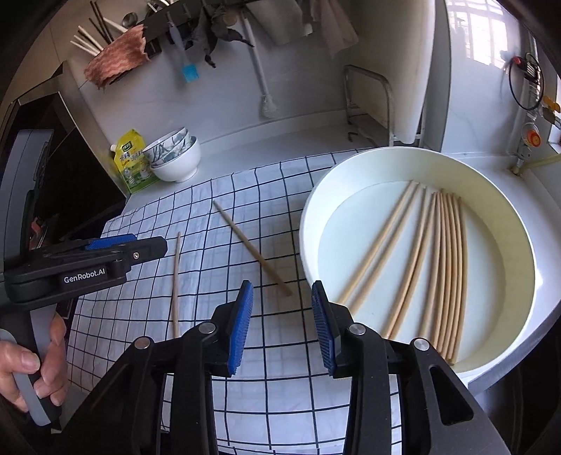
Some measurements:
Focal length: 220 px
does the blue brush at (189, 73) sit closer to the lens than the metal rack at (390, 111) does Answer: no
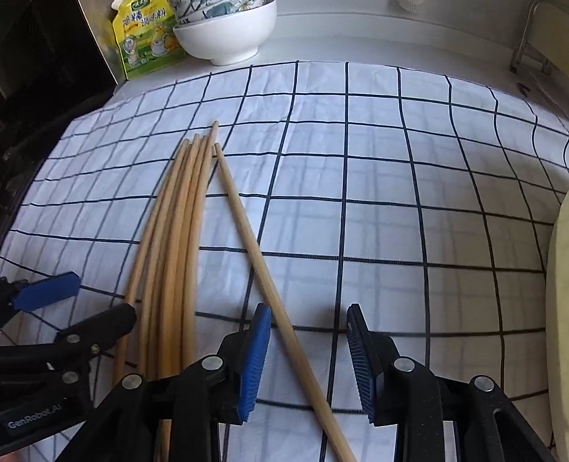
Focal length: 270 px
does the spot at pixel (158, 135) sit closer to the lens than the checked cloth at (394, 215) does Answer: no
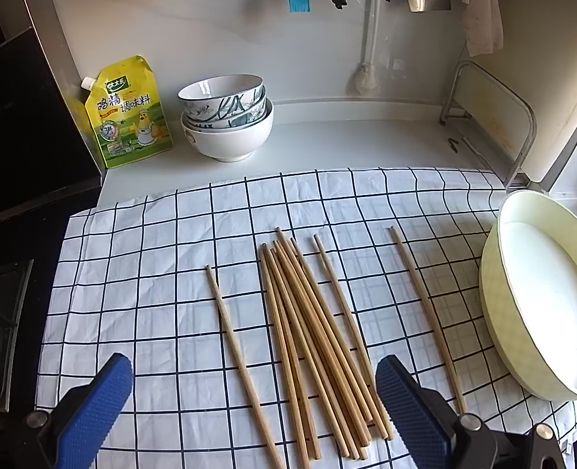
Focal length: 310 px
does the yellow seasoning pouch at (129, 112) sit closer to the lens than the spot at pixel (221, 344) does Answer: no
